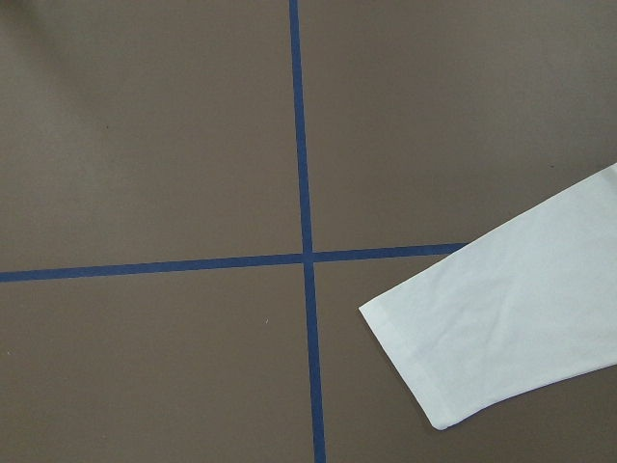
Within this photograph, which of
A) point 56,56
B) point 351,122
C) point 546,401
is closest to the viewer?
point 546,401

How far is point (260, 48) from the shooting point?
19.95 inches

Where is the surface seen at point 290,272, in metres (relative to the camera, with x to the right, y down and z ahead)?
(-0.018, 0.038, 0.439)

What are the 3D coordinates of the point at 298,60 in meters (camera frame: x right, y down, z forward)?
(-0.012, -0.194, 0.502)

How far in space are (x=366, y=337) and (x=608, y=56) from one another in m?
0.410

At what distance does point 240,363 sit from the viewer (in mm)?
417

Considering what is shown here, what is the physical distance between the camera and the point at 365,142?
473 millimetres

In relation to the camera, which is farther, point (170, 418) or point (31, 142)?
point (31, 142)

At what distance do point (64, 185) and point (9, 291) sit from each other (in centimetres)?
11.8

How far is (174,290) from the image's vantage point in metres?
0.437

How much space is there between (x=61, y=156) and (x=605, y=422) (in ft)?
1.934

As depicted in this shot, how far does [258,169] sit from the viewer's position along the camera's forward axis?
0.468m

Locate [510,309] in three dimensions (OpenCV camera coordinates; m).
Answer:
(0.190, 0.071, 0.423)

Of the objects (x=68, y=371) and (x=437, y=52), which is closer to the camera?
(x=68, y=371)

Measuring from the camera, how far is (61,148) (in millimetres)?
481

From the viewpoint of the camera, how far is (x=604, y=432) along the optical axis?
1.288ft

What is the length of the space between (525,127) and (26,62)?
560mm

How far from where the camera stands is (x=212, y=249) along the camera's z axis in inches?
17.59

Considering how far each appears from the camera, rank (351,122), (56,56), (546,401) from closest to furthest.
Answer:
(546,401)
(351,122)
(56,56)

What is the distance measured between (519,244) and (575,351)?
10.9 cm

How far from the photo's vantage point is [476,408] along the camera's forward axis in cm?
40.0

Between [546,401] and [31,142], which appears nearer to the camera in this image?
[546,401]

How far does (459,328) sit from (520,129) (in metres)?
0.221
